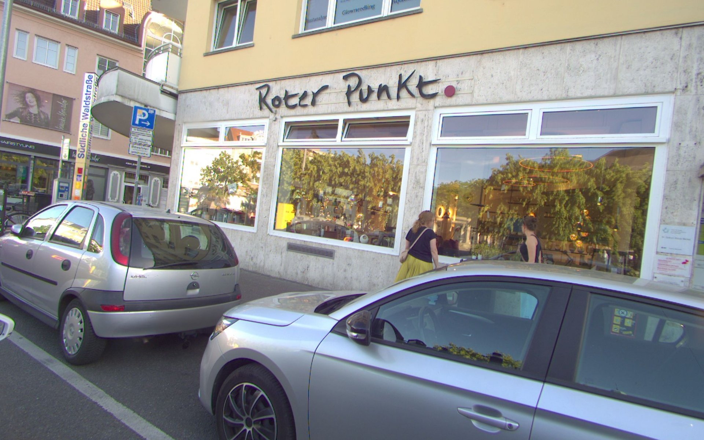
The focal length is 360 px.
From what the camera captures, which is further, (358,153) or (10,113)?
(10,113)

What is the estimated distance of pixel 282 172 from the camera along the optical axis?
8344 millimetres

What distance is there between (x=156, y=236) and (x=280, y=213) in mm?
4897

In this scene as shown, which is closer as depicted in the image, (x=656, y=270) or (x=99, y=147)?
(x=656, y=270)

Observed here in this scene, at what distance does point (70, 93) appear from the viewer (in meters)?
22.3

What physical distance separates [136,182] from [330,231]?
67.4 feet

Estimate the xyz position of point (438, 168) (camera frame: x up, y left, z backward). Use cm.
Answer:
(109, -156, -663)

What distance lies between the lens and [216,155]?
11122 millimetres

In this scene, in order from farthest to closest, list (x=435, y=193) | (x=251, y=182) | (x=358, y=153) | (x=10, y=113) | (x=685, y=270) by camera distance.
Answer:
(x=10, y=113) > (x=251, y=182) > (x=358, y=153) > (x=435, y=193) > (x=685, y=270)

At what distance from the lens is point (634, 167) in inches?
313

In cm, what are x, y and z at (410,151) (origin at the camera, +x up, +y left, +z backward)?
(138, -103, -661)

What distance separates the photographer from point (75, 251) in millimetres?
3382

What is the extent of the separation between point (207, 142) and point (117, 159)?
17474 mm

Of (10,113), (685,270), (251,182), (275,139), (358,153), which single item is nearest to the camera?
(685,270)

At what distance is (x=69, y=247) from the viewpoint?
3462mm

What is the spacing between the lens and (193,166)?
10398mm

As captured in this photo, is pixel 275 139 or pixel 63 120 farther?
pixel 63 120

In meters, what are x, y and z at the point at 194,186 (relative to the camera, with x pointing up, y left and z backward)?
(1.22, 4.63, -10.51)

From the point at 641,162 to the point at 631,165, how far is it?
4.11ft

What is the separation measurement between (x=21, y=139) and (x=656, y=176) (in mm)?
28859

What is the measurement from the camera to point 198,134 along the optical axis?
34.2 feet

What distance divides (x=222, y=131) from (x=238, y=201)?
5.86ft

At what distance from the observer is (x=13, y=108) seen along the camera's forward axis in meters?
20.7
